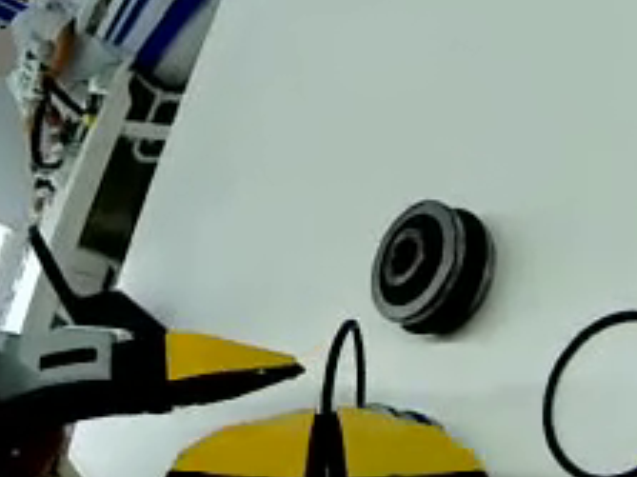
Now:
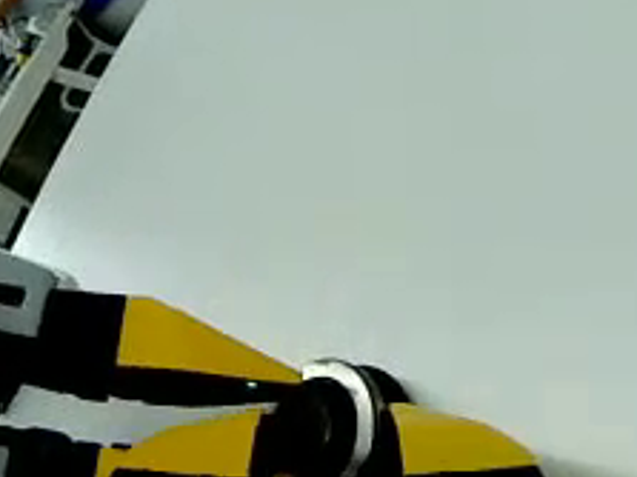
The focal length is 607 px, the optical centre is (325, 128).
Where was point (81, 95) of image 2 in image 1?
[154, 145]
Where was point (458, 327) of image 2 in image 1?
[505, 161]
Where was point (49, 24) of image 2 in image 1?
[109, 82]
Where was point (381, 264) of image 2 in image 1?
[444, 143]
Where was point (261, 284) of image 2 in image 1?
[356, 194]
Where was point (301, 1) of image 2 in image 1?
out of view
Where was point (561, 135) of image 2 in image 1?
[553, 15]
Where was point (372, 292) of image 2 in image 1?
[441, 165]
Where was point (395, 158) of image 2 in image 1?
[442, 71]
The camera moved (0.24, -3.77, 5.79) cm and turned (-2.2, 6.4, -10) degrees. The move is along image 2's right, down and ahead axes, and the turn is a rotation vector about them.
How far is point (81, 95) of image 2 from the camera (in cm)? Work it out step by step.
Same point in image 1: (154, 145)
Lens distortion: too large to triangulate
Estimated depth ≈ 198.2 cm
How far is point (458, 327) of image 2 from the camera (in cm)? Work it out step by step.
Same point in image 1: (505, 161)
Lens distortion: too large to triangulate
Estimated depth ≈ 14.3 cm
